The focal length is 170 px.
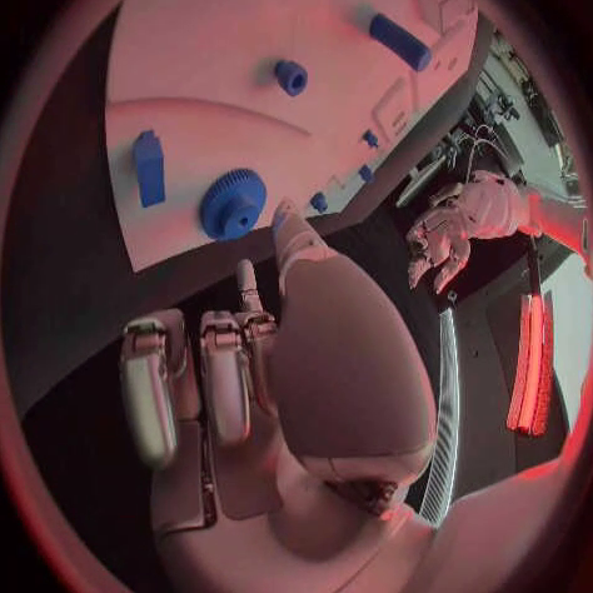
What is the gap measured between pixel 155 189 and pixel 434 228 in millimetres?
396

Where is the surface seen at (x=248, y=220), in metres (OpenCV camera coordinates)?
(-0.041, -0.052, 0.137)

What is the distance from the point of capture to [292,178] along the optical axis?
171 mm

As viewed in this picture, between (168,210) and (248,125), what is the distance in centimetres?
7.3

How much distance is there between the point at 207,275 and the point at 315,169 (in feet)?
0.617

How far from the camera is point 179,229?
11.6 centimetres

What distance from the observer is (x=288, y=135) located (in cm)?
11.6

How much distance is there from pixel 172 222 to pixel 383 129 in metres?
0.268

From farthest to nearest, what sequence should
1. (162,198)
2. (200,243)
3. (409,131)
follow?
(409,131), (200,243), (162,198)

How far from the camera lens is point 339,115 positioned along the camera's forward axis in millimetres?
124

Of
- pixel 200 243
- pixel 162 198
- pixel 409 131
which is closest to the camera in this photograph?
pixel 162 198

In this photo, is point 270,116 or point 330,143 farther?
point 330,143

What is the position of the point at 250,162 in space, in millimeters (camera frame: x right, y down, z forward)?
(-36, -86, 116)

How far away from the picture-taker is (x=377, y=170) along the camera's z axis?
312 millimetres

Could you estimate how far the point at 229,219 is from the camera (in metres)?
0.120

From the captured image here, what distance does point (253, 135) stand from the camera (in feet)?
0.316

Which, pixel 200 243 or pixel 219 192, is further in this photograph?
pixel 200 243

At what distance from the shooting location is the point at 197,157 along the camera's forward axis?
0.081 meters

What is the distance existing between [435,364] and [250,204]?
224.0 centimetres

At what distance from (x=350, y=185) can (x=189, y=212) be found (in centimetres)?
29.3

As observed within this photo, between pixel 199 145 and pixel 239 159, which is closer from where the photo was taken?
pixel 199 145

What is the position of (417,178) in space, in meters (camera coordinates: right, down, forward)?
(1.059, -0.823, 1.121)

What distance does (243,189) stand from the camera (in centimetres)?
11.8
